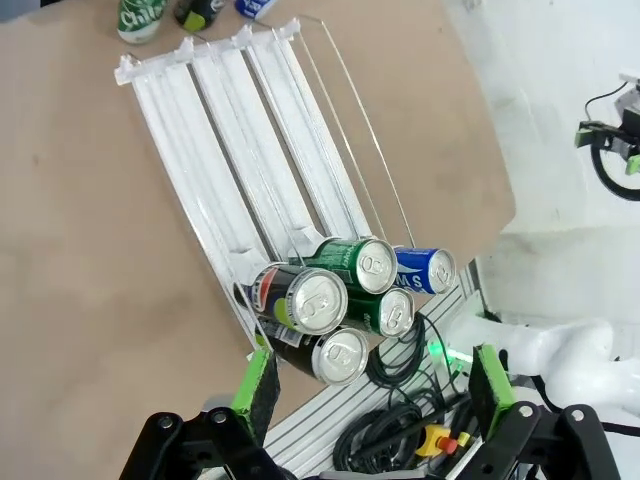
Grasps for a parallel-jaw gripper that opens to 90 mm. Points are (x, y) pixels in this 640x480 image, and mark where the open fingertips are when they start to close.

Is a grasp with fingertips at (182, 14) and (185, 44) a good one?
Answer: No

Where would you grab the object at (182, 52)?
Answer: [[180, 36], [182, 68]]

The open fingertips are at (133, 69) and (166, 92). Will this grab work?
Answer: No

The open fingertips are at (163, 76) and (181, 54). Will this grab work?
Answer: No

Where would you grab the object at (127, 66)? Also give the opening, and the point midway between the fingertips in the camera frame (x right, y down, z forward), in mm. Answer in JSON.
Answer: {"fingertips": [[117, 80], [137, 57]], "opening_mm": 36, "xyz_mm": [-205, -188, 318]}

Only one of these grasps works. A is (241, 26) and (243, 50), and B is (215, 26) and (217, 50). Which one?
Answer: A

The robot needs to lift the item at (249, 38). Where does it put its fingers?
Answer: [[239, 26], [244, 50]]

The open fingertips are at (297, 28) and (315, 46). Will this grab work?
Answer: No

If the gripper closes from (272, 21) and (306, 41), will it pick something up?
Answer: Yes

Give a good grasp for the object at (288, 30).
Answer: [[281, 19], [295, 41]]

